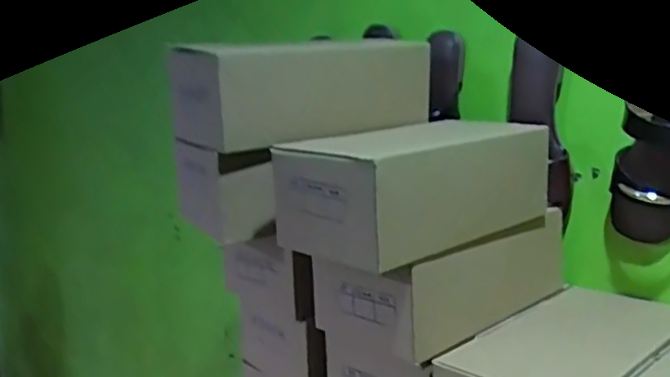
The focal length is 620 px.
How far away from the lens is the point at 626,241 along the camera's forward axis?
695mm

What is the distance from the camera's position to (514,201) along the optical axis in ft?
2.087

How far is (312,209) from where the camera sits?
56.0 cm

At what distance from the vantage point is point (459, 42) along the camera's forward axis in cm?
80.1

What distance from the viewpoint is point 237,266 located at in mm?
716

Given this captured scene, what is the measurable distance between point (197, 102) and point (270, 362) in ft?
1.085

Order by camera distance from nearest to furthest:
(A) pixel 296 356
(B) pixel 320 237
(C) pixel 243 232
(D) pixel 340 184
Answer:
1. (D) pixel 340 184
2. (B) pixel 320 237
3. (C) pixel 243 232
4. (A) pixel 296 356

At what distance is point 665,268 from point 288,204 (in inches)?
16.25

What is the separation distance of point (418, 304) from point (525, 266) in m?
0.182

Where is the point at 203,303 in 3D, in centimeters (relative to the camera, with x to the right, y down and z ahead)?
(-30.4, 26.6, 144.7)

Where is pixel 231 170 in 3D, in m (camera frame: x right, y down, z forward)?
(-0.100, -0.018, 0.606)

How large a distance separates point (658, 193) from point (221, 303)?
1.019 meters

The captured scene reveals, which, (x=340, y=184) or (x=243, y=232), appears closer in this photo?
(x=340, y=184)

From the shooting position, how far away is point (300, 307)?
0.674m

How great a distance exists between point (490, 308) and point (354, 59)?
0.300 meters

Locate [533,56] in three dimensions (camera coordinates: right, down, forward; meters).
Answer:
(0.233, -0.155, 0.735)

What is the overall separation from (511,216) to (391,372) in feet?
0.650

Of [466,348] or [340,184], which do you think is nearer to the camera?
[340,184]

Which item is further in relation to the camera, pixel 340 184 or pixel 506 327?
pixel 506 327

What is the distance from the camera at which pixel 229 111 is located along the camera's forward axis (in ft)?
1.951

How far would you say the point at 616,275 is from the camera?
2.332ft

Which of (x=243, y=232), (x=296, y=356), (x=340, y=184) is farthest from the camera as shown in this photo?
(x=296, y=356)

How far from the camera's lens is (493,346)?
0.599m
